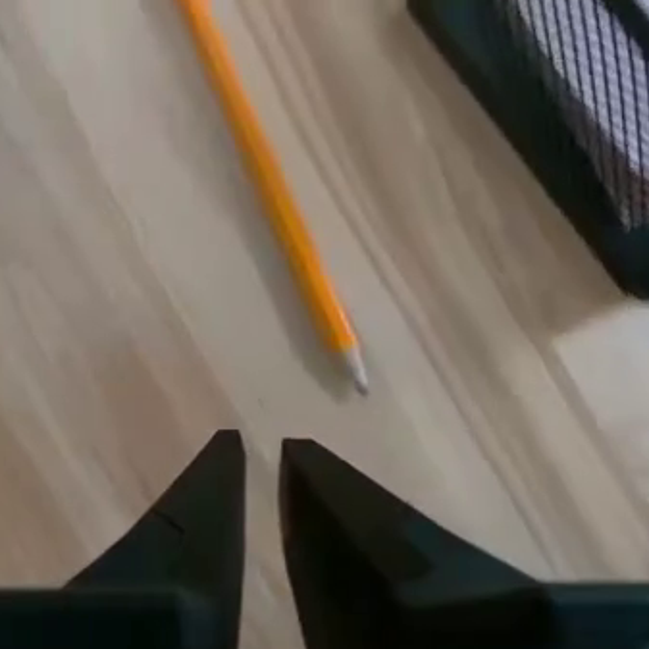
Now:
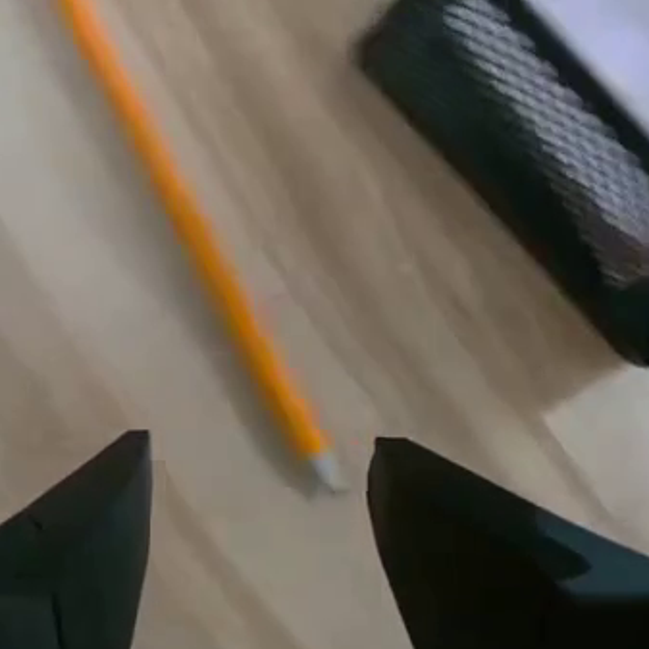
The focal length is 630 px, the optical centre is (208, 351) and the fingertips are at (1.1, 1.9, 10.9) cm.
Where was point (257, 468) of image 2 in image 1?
[290, 362]
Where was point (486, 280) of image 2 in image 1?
[509, 212]
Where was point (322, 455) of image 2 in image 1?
[353, 350]
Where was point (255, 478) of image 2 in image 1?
[289, 372]
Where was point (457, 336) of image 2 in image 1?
[480, 258]
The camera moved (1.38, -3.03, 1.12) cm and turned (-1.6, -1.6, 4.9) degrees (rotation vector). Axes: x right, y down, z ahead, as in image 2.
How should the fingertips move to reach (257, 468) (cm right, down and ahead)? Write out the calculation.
In image 1: (290, 362)
Lens distortion: small
Corrected for the turn = (290, 362) rotated by (1.6, 1.6, -4.9) degrees = (308, 337)
Parallax in y = 337 − 468 = -131 px
Pixels from centre = 337 − 351 = -14 px
Depth = (focal length × move down − pixels from centre × move ahead) / parallax = (630 × (-3.03) − (-14) × 1.12) / (-131) = (-1908.9 − (-15.68)) / (-131) = -1893.22 / (-131) = 14.5 cm
Right of the camera = (x − centre x) × depth / focal length = (257 − 208) × 14.5 / 630 = 1.1 cm
Down from the camera = (y − centre y) × depth / focal length = (468 − 351) × 14.5 / 630 = 2.7 cm
From the fingertips = (right, down, depth) − fingertips = (1.1, 2.7, 14.5) − (1.1, 1.9, 10.9) = (0.0, 0.8, 3.6) cm
Would the fingertips close on that exact spot? no
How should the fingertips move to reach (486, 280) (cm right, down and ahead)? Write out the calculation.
In image 1: (509, 212)
Lens distortion: small
Corrected for the turn = (509, 212) rotated by (1.6, 1.6, -4.9) degrees = (519, 165)
Parallax in y = 165 − 280 = -115 px
Pixels from centre = 165 − 351 = -186 px
Depth = (focal length × move down − pixels from centre × move ahead) / parallax = (630 × (-3.03) − (-186) × 1.12) / (-115) = (-1908.9 − (-208.32)) / (-115) = -1700.58 / (-115) = 14.8 cm
Right of the camera = (x − centre x) × depth / focal length = (486 − 208) × 14.8 / 630 = 6.5 cm
Down from the camera = (y − centre y) × depth / focal length = (280 − 351) × 14.8 / 630 = -1.7 cm
From the fingertips = (right, down, depth) − fingertips = (6.5, -1.7, 14.8) − (1.1, 1.9, 10.9) = (5.4, -3.6, 3.9) cm
Would the fingertips close on that exact spot? no
